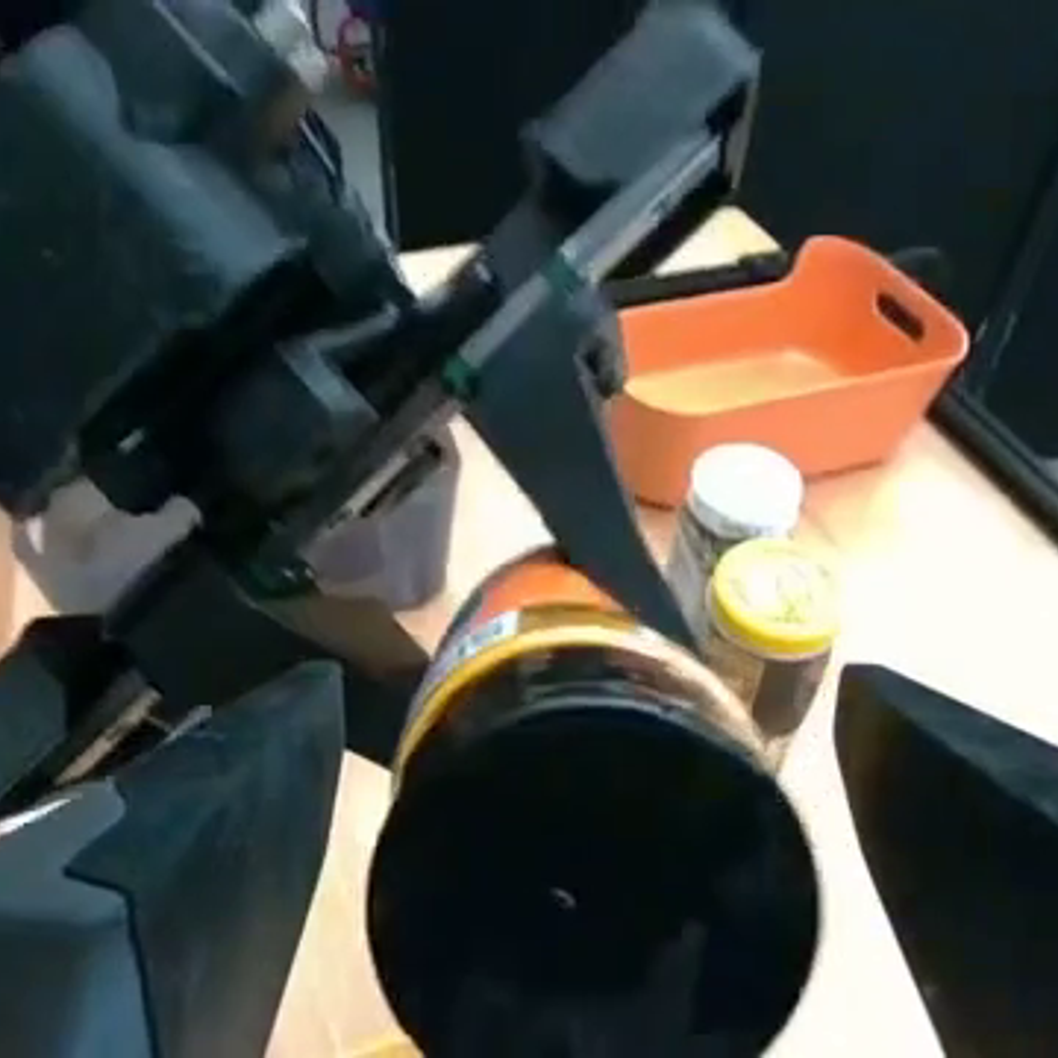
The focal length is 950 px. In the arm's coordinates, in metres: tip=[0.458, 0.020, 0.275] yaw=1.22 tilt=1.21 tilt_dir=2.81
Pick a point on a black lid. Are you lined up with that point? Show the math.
Black lid: at (589, 886)
Going straight down, the gripper lands: below the picture
Error right in the picture ≈ -0.001 m
Error up in the picture ≈ -0.025 m (as if seen from straight overhead; perspective puts the point's pixel above the landing spot)
Picture right, in the arm's axes = (cos(yaw), sin(yaw)) = (cos(1.22), sin(1.22)) = (0.344, 0.939)
Picture up, in the arm's axes = (-sin(yaw), cos(yaw)) = (-0.939, 0.344)
Move = error right × picture right + error up × picture up = -0.001 × (0.344, 0.939) + (-0.025) × (-0.939, 0.344) = (0.023, -0.010) m
New position = tip + move = (0.458, 0.020) + (0.023, -0.010) = (0.481, 0.010) m
Distance to move = √(0.023² + (-0.010)²) = 0.025 m
Lined up (within 0.02 m)? 0.025 ≥ 0.02, so no
